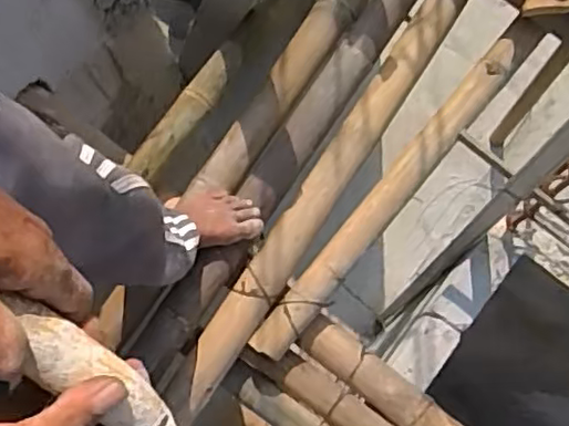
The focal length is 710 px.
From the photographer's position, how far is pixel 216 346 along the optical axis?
1189mm

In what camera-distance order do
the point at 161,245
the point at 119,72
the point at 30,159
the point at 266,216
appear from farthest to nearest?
the point at 119,72 → the point at 266,216 → the point at 161,245 → the point at 30,159

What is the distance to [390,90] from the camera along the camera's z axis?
1256mm

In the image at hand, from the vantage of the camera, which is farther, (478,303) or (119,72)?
(119,72)

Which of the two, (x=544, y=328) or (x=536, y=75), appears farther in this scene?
(x=536, y=75)

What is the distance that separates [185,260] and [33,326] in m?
0.73

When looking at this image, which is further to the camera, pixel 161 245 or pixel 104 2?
pixel 104 2

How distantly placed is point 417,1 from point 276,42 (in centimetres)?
26.0

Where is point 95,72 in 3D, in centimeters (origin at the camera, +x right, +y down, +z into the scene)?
(-38.3, -28.5, 148.4)

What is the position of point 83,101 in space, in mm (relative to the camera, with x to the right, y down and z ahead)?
(-408, -227, 1484)

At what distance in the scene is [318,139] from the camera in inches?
48.95

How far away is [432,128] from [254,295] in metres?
0.42

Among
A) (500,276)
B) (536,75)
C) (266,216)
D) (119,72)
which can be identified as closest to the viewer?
(266,216)

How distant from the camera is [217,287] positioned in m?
1.20

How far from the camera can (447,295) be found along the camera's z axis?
4.334ft

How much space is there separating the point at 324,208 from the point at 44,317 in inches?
34.88

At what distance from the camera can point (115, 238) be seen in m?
0.74

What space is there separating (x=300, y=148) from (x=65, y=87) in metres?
0.49

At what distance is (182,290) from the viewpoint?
1.18 m

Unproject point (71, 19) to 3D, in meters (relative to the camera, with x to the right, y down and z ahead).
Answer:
(-0.380, -0.346, 1.311)

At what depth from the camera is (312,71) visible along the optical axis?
126.4 centimetres

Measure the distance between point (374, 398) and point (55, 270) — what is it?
951 mm

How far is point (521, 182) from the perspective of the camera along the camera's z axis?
104.7cm
